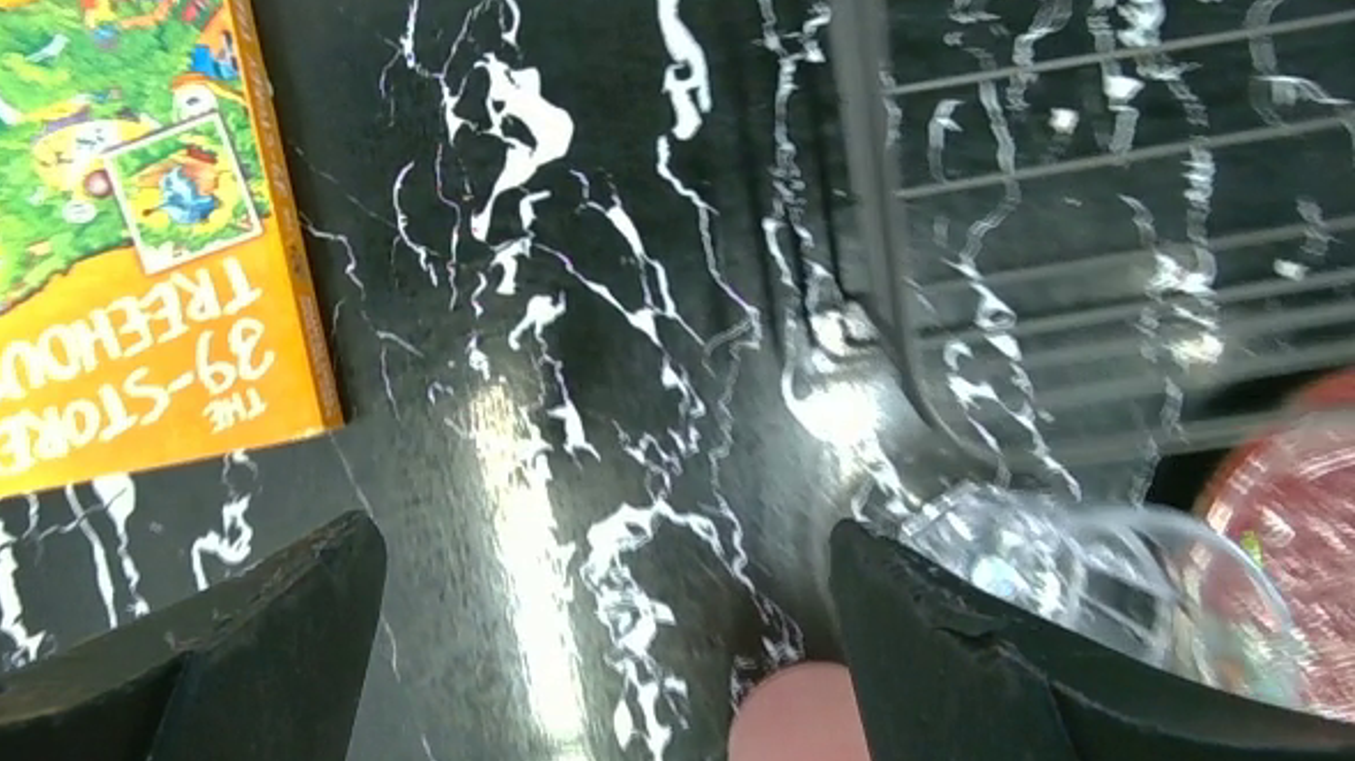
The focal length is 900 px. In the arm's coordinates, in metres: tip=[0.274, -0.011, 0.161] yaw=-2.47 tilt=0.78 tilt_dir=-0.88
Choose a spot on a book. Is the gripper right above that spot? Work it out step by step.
Book: at (100, 309)
Spot straight below the gripper: (623, 440)
Error right in the picture ~ -0.163 m
Error up in the picture ~ 0.043 m
Picture right, in the arm's axes = (cos(yaw), sin(yaw)) = (cos(-2.47), sin(-2.47)) = (-0.783, -0.622)
Picture up, in the arm's axes = (-sin(yaw), cos(yaw)) = (0.622, -0.783)
Move = error right * picture right + error up * picture up = -0.163 * (-0.783, -0.622) + 0.043 * (0.622, -0.783) = (0.154, 0.068) m
Target = tip + move = (0.274, -0.011) + (0.154, 0.068) = (0.428, 0.057) m
Distance to move = sqrt(0.154**2 + 0.068**2) = 0.168 m
Lined up (within 0.02 m)? 0.168 >= 0.02, so no
